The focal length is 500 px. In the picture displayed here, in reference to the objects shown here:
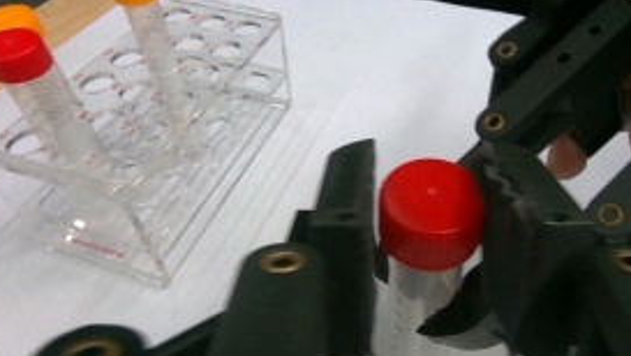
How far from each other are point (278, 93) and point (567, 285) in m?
0.316

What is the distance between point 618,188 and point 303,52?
33.4 centimetres

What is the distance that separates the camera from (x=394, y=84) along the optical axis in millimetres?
372

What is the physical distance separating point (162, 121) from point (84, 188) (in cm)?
4.9

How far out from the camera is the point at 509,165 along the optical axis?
0.085 meters

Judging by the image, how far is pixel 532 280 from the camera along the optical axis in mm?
71

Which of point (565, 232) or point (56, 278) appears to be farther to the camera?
point (56, 278)

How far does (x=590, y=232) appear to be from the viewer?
0.220 feet

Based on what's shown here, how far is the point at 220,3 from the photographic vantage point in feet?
1.037

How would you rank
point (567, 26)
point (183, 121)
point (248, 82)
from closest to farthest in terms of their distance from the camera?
point (567, 26)
point (183, 121)
point (248, 82)

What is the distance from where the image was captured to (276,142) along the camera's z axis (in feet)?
1.113

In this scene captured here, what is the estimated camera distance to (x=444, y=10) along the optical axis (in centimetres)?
43.8

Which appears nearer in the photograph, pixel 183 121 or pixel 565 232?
pixel 565 232

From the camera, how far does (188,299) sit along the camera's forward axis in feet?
0.870

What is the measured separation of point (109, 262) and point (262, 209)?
8.4 cm

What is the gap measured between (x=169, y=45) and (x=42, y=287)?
141mm

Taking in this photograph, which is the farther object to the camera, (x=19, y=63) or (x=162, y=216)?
(x=162, y=216)

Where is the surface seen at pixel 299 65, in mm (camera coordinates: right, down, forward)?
(-11, -88, 395)

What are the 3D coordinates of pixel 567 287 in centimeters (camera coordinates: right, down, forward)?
(3.7, 1.6, 7.1)

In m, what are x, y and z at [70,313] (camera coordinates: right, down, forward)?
(-0.119, 0.067, 0.266)

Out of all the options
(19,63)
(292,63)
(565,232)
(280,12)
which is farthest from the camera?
(280,12)

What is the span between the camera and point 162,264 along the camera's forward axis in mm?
260
